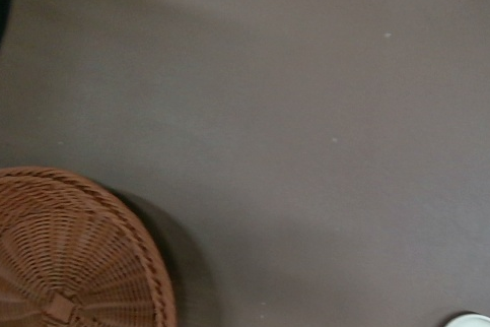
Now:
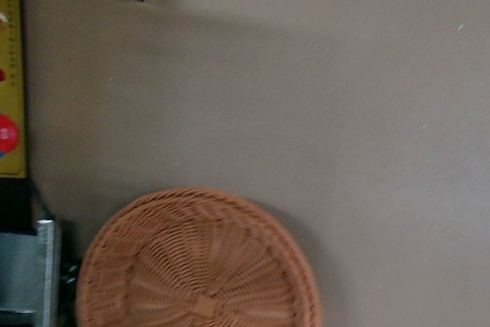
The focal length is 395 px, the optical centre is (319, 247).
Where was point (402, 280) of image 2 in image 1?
[289, 313]
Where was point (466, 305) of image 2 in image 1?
out of view
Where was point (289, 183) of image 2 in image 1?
[178, 182]
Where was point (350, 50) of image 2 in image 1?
[264, 44]
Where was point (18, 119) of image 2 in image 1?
out of view
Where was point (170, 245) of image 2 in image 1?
[35, 232]
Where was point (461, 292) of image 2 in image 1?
out of view
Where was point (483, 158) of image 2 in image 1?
[397, 186]
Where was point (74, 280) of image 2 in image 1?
out of view
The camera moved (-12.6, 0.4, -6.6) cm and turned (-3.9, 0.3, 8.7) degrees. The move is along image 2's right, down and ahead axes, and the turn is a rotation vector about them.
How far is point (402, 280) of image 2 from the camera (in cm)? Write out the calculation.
Match in image 1: (289, 313)
Lens distortion: small
Without the rotation = (289, 313) rotated by (3.9, -0.3, -8.7) degrees = (295, 290)
Parallax in x = 295 - 402 = -107 px
Pixels from centre = 295 - 319 = -24 px
Depth = (focal length * move right - pixels from centre * move ahead) / parallax = (395 * (-12.6) - (-24) * (-6.6)) / (-107) = (-4977 - 158.4) / (-107) = -5135.4 / (-107) = 48.0 cm
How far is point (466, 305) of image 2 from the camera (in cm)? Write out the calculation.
Match in image 1: out of view, so can't triangulate
Depth ≈ 48.0 cm
